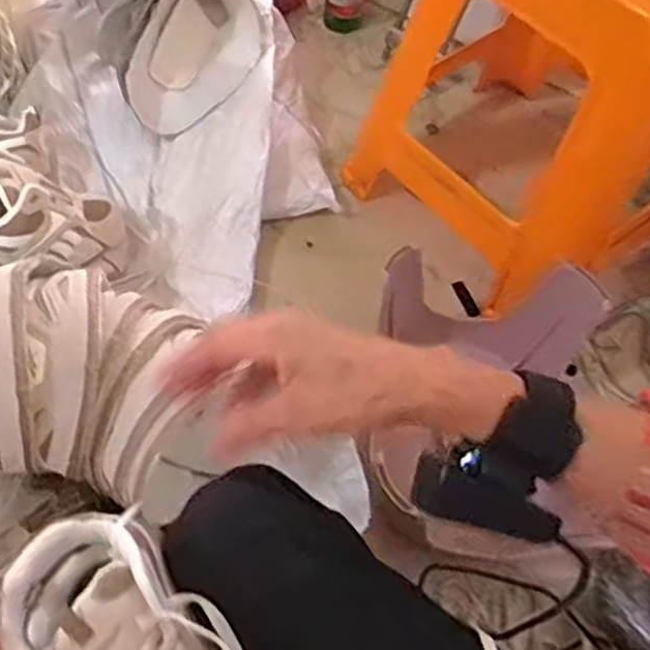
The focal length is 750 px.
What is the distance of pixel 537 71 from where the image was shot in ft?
4.474

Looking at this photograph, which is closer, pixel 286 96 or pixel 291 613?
pixel 291 613

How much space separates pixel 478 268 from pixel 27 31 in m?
0.800

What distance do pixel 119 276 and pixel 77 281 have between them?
0.388 m

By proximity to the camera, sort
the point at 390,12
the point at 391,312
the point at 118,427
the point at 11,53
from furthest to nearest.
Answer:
the point at 390,12, the point at 11,53, the point at 391,312, the point at 118,427

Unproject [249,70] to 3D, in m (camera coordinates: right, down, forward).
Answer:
(-0.117, -0.397, 1.111)

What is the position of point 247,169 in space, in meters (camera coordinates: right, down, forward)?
(-0.113, -0.227, 1.049)

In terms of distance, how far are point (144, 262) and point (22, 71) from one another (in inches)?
17.00

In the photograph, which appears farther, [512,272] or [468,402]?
[512,272]

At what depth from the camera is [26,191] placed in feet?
2.578

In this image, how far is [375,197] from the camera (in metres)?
1.153

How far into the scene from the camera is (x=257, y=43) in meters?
1.112

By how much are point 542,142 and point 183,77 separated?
60.2 centimetres

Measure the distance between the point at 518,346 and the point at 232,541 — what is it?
2.138 ft

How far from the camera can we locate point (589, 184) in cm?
94.6

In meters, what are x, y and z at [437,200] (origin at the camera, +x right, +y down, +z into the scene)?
(0.147, -0.177, 1.043)

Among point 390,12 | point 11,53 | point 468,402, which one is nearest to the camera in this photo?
point 468,402

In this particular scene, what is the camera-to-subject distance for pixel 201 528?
57.5cm

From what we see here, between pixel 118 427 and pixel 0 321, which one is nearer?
pixel 0 321

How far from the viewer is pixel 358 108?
1.253 meters

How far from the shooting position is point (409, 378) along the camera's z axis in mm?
387

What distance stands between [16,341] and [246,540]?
22.3cm

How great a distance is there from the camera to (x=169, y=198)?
3.382ft
